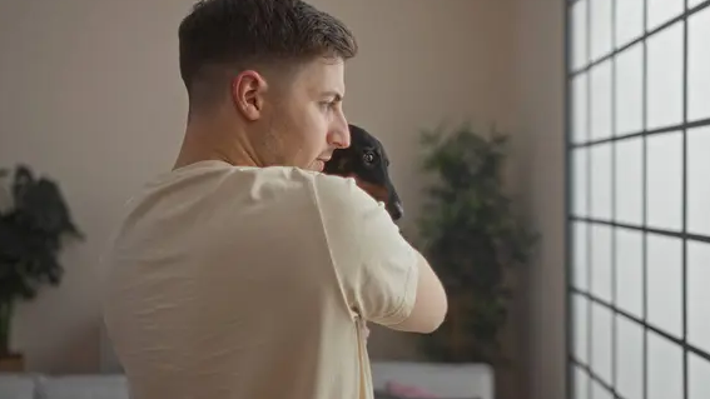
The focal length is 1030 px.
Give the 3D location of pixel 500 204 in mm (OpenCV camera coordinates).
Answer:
(586, 20, 4132)

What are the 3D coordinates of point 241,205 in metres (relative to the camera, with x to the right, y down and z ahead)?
(-0.10, 0.01, 0.86)

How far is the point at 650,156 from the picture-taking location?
278 centimetres

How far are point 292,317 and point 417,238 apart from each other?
341 cm

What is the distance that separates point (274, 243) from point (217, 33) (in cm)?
21

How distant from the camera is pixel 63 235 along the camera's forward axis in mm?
4483

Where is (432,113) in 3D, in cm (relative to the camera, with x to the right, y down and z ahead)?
(34, -38, 449)

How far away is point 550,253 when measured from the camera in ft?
13.1

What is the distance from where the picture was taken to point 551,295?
3.99 meters

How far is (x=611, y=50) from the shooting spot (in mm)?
3194

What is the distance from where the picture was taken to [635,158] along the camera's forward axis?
116 inches

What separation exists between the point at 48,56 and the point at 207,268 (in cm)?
386

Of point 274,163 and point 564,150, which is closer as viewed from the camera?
point 274,163

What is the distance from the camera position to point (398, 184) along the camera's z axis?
4.48m

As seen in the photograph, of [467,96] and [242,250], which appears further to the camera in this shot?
[467,96]

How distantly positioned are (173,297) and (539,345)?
3.47 m

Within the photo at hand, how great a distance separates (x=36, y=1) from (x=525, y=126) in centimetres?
217

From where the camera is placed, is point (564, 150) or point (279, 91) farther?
point (564, 150)

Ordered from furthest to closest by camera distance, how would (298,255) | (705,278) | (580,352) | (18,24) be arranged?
(18,24) → (580,352) → (705,278) → (298,255)

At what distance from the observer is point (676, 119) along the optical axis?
254 centimetres

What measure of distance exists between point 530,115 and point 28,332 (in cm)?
236

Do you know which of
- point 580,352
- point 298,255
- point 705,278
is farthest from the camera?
point 580,352

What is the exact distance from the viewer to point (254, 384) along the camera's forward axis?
2.85 ft
